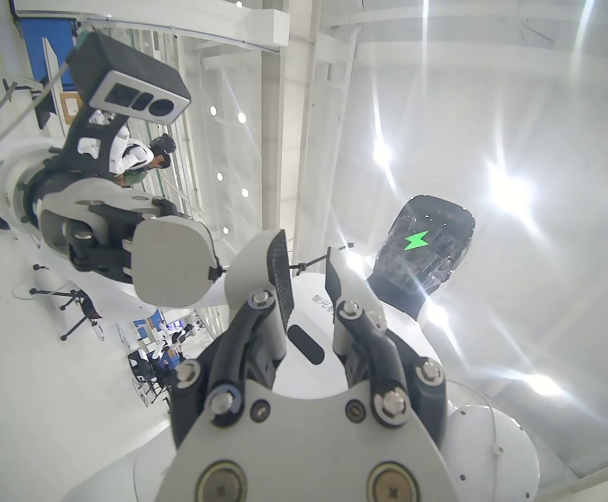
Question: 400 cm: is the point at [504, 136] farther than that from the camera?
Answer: No.

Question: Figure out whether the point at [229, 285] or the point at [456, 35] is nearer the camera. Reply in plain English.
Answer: Of the point at [456, 35] and the point at [229, 285], nearest the camera position is the point at [229, 285].

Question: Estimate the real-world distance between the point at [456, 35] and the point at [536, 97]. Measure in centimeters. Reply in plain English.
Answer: The actual distance between the point at [456, 35] and the point at [536, 97] is close to 99 cm.

